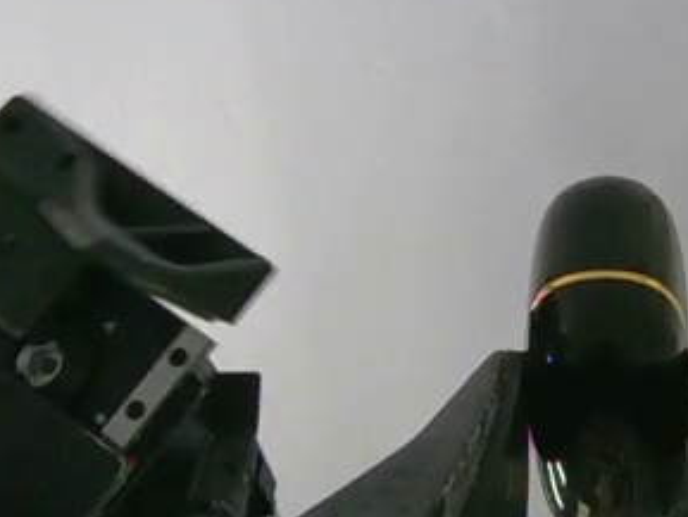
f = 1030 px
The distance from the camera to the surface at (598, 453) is 13.3 cm.
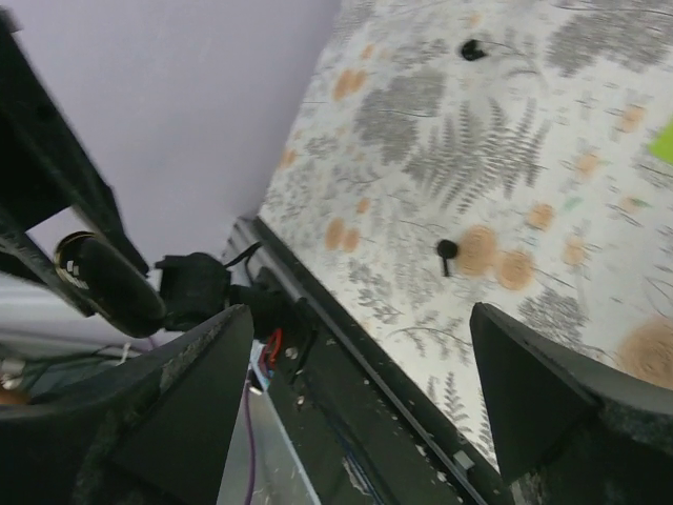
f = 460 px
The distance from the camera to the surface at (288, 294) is 57.4 cm.
